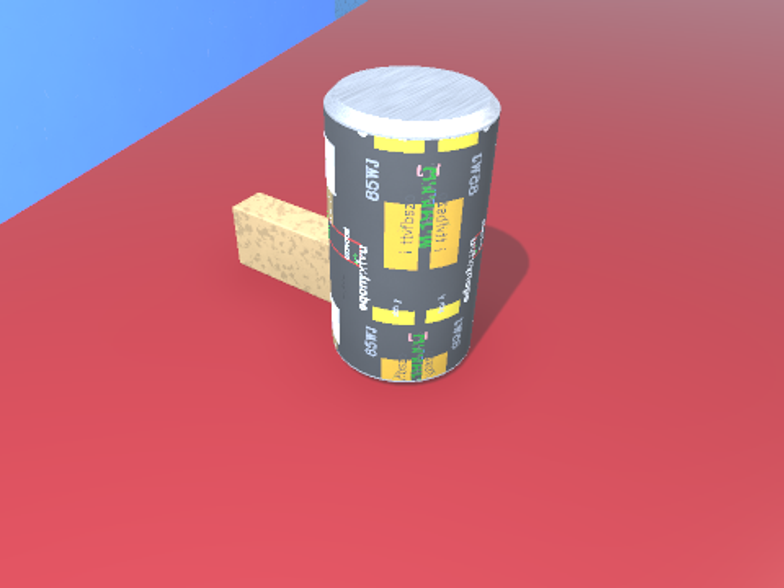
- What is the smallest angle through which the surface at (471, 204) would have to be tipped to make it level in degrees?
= 90
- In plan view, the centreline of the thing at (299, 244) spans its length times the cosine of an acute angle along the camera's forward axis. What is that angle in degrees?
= 58
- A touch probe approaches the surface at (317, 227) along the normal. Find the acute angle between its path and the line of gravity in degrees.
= 1
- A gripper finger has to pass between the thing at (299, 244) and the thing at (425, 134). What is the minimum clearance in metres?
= 0.007
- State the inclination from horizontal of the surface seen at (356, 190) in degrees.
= 90
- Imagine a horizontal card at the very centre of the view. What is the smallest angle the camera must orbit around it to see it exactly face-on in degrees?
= 53
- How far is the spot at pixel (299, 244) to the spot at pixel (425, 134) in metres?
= 0.126
